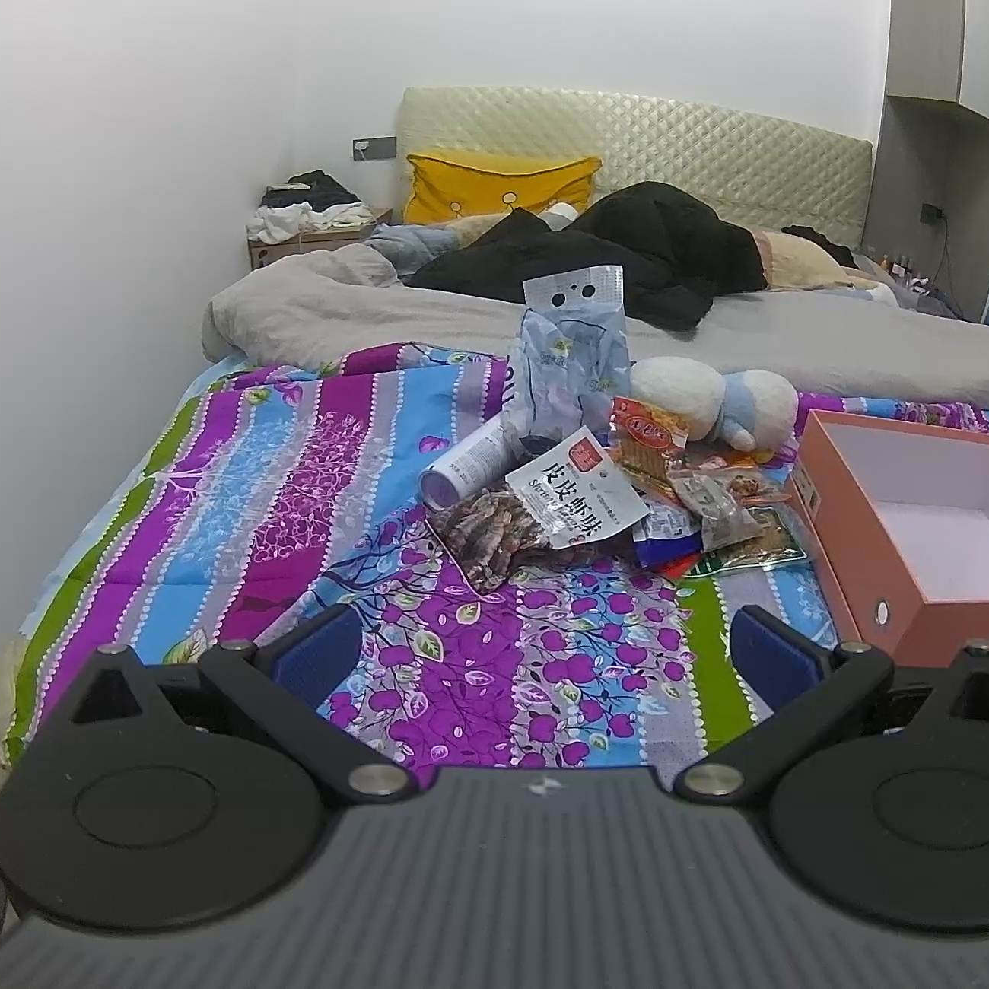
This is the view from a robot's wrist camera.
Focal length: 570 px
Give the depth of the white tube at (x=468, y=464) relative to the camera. 574 mm.
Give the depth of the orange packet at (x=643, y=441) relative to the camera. 618 mm.
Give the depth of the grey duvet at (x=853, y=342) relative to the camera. 908 mm.
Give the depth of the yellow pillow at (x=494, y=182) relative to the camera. 1690 mm.
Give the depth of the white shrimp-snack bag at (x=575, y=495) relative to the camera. 551 mm.
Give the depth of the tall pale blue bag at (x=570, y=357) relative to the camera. 694 mm.
